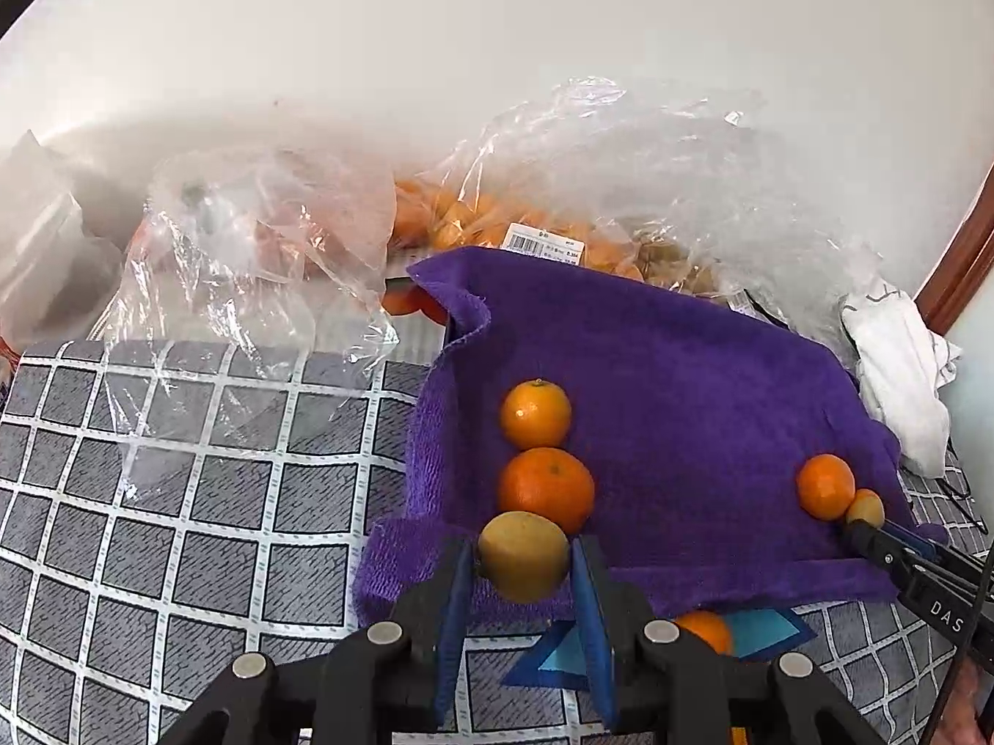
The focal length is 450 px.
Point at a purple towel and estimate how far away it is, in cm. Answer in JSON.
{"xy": [673, 394], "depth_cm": 28.0}
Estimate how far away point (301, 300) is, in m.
0.216
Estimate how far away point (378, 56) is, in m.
0.256
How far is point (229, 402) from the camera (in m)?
0.192
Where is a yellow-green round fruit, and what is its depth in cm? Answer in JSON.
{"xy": [523, 555], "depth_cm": 11.9}
